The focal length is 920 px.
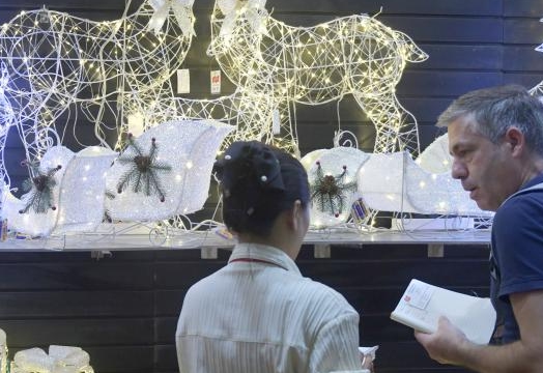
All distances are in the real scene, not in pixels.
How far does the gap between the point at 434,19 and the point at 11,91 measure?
1876 mm

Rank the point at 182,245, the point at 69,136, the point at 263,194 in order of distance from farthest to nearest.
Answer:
1. the point at 69,136
2. the point at 182,245
3. the point at 263,194

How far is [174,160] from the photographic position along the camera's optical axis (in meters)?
3.34

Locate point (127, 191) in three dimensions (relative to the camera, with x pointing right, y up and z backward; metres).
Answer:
(-0.52, -0.02, -3.35)

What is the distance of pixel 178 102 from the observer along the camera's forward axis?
3.78 m

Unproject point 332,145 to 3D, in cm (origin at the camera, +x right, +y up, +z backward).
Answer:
(27, 18, -410)

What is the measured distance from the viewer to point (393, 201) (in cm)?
357

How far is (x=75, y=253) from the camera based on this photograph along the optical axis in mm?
3906

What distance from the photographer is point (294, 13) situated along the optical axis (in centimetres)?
412

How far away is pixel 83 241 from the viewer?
11.2ft

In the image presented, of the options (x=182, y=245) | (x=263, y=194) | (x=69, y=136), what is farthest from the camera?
(x=69, y=136)

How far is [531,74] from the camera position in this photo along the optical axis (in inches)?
168

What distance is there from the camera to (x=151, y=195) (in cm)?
334

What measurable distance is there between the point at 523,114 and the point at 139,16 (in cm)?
216

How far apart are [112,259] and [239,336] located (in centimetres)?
212

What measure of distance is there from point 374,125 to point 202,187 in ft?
3.44

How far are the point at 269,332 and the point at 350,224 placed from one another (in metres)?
1.80

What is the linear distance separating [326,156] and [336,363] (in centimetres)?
179

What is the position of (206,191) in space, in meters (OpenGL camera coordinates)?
(-0.24, -0.02, -3.39)

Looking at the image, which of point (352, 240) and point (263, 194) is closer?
point (263, 194)

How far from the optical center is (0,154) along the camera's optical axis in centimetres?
371

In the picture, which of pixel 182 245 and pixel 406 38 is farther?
pixel 406 38
